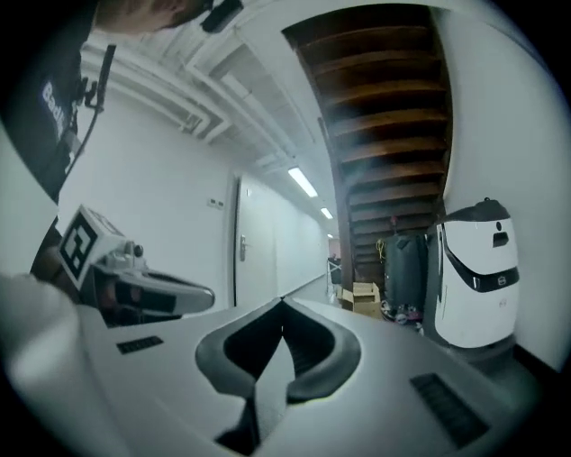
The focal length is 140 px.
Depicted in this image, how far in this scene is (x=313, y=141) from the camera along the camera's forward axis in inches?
66.21

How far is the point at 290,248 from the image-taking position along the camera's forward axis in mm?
3074

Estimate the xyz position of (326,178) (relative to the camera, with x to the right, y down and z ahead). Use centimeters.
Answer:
(94.9, -115.1, 297.7)

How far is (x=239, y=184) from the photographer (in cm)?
185.6

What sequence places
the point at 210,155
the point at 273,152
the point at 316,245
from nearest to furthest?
the point at 210,155 < the point at 273,152 < the point at 316,245

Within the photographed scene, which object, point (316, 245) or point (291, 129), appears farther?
point (316, 245)

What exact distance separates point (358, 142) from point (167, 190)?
77.18 inches

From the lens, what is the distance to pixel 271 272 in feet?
7.62

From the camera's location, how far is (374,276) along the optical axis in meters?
2.34

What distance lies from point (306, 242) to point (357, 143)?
3094mm

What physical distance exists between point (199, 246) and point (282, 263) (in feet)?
5.60

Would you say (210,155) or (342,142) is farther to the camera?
(210,155)

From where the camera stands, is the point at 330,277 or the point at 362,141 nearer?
the point at 362,141

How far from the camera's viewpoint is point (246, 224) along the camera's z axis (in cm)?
189.3

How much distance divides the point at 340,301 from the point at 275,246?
62.22 inches

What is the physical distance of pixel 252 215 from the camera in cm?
203.4

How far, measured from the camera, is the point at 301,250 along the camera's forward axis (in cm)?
362.0

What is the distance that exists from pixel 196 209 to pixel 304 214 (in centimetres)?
322.0

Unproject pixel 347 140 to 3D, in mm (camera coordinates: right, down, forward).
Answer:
(617, -886, 1156)

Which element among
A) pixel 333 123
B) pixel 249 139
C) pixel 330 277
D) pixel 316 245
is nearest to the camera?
pixel 333 123

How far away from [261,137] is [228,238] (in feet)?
4.74

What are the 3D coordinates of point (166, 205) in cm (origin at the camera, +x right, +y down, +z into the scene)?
(-111.1, -22.4, 101.4)

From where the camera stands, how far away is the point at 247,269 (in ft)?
5.93
